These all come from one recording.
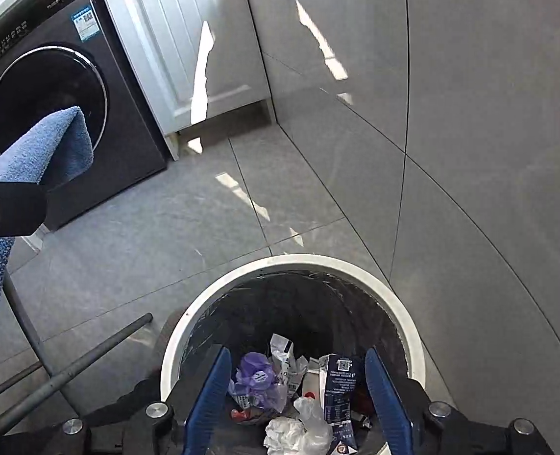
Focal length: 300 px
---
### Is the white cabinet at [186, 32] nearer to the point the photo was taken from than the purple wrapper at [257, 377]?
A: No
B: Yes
A: No

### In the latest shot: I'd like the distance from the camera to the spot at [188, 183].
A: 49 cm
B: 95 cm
B: 95 cm

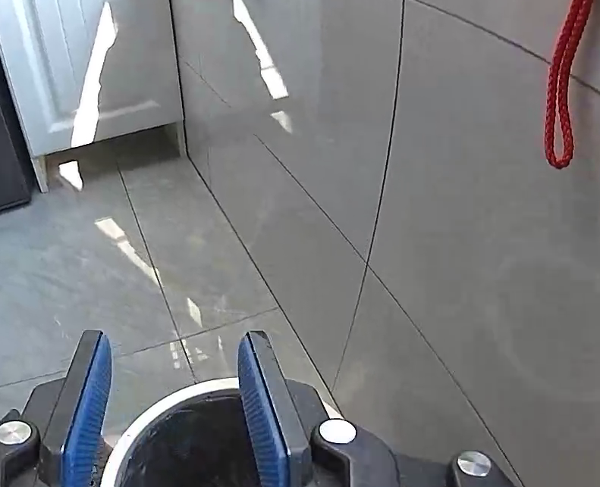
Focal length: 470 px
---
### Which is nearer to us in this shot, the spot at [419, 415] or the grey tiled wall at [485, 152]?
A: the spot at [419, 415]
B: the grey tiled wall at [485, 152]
B: the grey tiled wall at [485, 152]

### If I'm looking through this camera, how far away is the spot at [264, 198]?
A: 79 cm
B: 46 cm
A: 79 cm

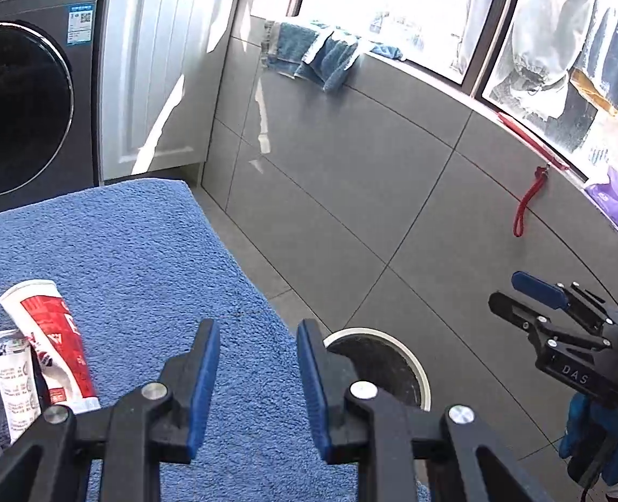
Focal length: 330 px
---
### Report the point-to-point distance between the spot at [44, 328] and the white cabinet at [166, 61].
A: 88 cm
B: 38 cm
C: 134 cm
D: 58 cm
A: 88 cm

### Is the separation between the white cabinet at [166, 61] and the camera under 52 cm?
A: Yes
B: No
B: No

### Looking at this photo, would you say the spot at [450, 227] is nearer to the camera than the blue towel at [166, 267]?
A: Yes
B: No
B: No

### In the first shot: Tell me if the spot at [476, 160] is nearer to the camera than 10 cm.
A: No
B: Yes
A: No

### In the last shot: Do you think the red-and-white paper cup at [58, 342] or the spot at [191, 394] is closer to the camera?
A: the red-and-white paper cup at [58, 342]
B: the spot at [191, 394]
B: the spot at [191, 394]

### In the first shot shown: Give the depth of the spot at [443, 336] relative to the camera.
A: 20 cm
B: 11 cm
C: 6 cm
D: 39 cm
D: 39 cm

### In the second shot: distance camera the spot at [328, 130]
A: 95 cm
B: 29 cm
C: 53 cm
C: 53 cm

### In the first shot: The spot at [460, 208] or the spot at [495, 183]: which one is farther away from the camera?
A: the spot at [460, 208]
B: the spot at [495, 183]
A: the spot at [460, 208]

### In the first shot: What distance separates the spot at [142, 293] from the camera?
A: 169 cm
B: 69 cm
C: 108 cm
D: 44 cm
B: 69 cm

